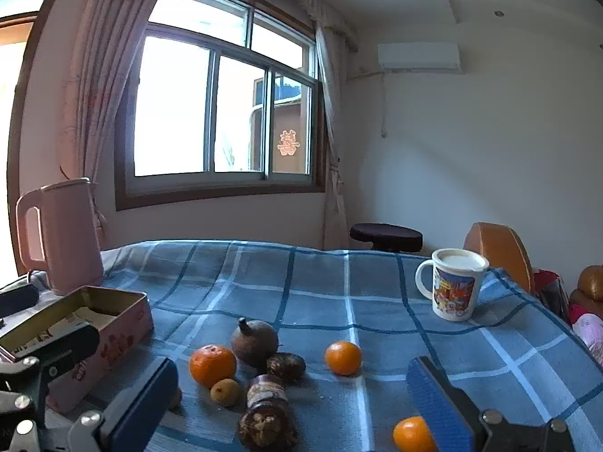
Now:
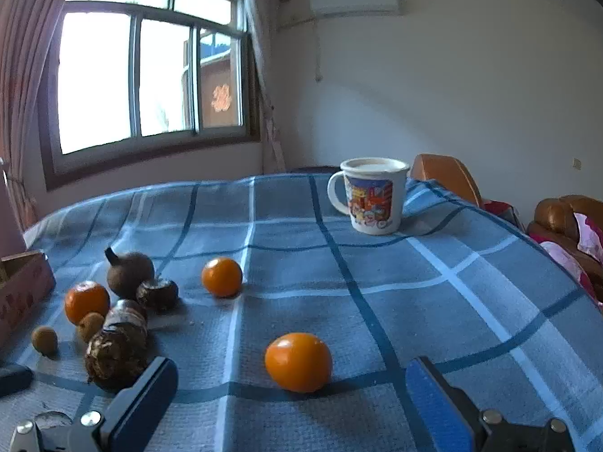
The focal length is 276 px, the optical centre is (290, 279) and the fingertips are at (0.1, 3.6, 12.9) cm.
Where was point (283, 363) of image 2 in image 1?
[409, 439]
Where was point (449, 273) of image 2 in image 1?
[512, 364]
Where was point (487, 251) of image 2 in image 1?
[543, 347]
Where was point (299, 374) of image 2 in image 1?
[423, 447]
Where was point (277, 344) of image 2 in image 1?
[403, 424]
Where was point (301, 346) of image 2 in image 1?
[421, 427]
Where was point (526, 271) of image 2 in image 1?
[570, 367]
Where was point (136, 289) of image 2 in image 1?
[266, 360]
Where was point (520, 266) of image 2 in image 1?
[566, 363]
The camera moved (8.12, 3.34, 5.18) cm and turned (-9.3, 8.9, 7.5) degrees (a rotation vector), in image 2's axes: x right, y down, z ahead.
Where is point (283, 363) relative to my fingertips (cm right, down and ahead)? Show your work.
Match in image 1: (409, 439)
Lens distortion: too large to triangulate
Depth ~ 14.3 cm
Right of the camera ~ -0.4 cm
Down from the camera ~ 4.5 cm
From the fingertips = (right, down, depth) - fingertips = (-0.4, 4.5, 14.3) - (0.1, 3.6, 12.9) = (-0.5, 0.9, 1.4) cm
Between the fingers? maybe
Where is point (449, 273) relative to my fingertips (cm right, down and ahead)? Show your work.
Match in image 1: (512, 364)
Lens distortion: too large to triangulate
Depth ~ 24.9 cm
Right of the camera ~ 16.3 cm
Down from the camera ~ -0.7 cm
From the fingertips = (right, down, depth) - fingertips = (16.3, -0.7, 24.9) - (0.1, 3.6, 12.9) = (16.2, -4.3, 12.0) cm
Between the fingers? no
